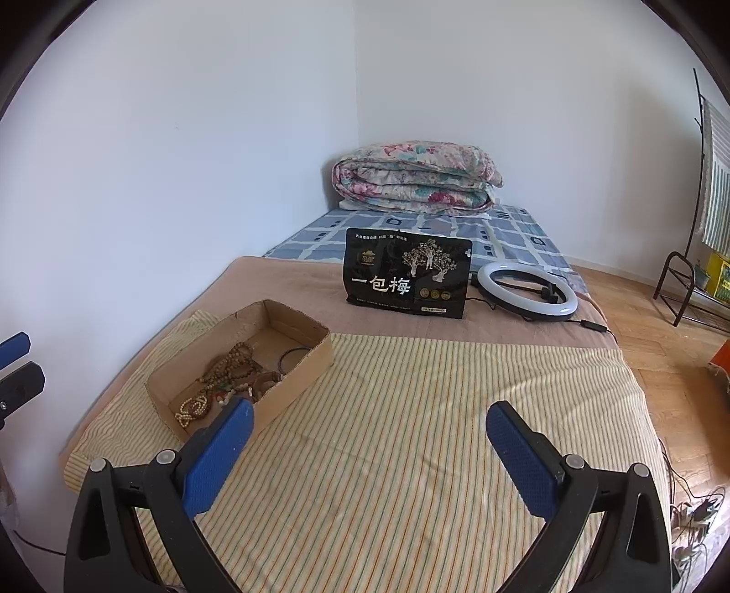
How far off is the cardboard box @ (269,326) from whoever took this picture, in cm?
49.3cm
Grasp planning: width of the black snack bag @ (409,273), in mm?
146mm
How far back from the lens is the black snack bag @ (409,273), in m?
0.505m
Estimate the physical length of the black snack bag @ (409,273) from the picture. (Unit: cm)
23.2cm
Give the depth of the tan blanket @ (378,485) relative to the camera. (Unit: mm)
269mm
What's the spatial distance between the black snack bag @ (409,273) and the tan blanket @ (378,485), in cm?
36.1cm
